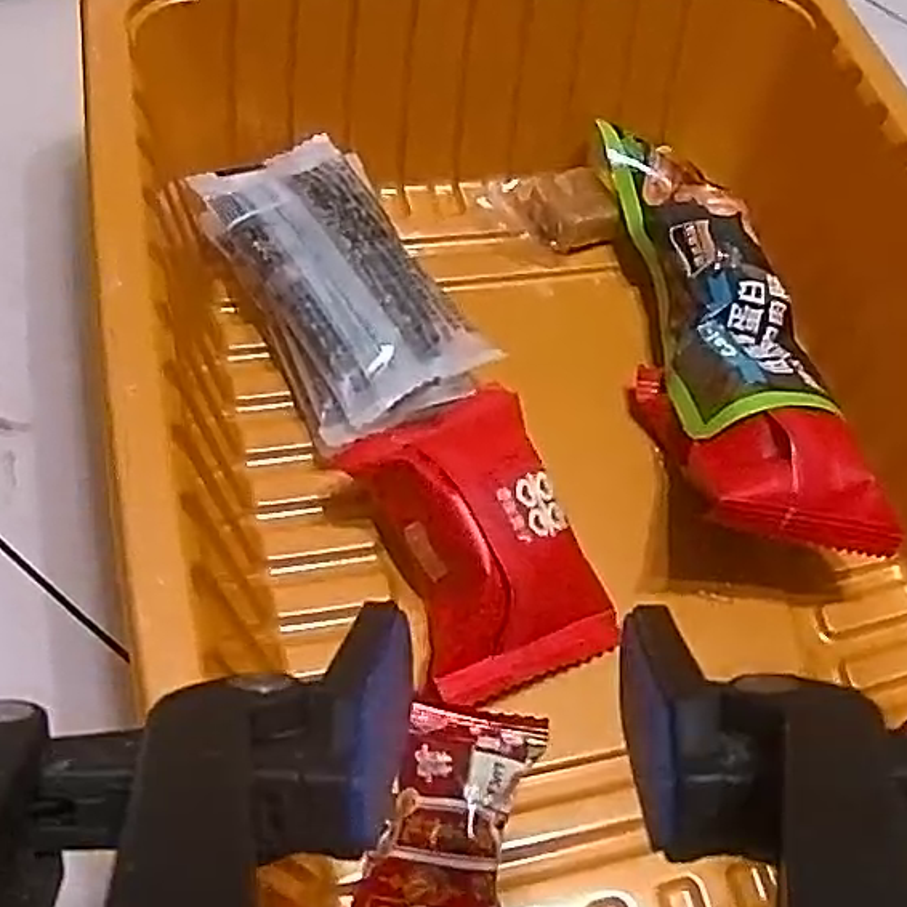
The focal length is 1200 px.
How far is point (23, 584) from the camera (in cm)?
25.0
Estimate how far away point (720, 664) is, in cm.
26.8
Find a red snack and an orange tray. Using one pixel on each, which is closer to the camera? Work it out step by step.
Red snack: at (476, 529), depth ≈ 24.7 cm
Orange tray: at (459, 66), depth ≈ 32.5 cm
Comparison: 24.7 < 32.5
Closer to the camera: red snack
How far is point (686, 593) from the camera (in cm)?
27.8
